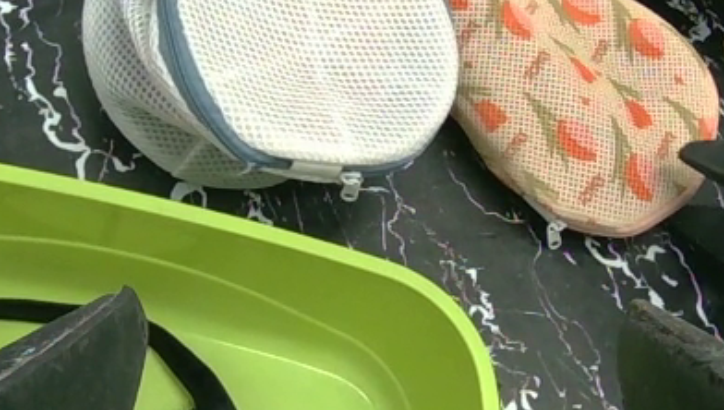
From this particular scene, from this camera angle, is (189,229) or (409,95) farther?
(409,95)

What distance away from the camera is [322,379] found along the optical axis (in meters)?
0.408

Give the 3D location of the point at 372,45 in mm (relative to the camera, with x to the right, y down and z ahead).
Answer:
(6, -82, 412)

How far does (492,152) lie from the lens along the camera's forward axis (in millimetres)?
478

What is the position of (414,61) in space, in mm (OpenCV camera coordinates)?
(28, -74, 414)

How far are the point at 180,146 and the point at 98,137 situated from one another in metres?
0.075

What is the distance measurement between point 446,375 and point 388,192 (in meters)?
0.145

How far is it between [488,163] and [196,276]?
19.6 centimetres

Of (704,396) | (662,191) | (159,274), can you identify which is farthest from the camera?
(662,191)

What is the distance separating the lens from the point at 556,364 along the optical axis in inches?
17.72

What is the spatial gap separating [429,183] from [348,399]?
14.9 centimetres

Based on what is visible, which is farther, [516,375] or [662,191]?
[662,191]

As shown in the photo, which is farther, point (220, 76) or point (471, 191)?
point (471, 191)

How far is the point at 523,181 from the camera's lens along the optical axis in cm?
47.0

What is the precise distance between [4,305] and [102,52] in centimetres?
13.4

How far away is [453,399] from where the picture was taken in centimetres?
35.9

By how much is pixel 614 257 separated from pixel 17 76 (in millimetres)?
371

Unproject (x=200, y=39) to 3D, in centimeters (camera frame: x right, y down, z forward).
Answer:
(-7.3, -7.5, 36.9)

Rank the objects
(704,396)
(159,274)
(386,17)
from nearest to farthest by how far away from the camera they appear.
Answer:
(704,396)
(159,274)
(386,17)

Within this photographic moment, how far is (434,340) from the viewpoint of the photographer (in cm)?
36.9

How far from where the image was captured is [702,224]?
19.66 inches

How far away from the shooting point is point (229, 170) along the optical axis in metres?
0.415

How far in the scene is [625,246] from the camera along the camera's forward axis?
1.648ft
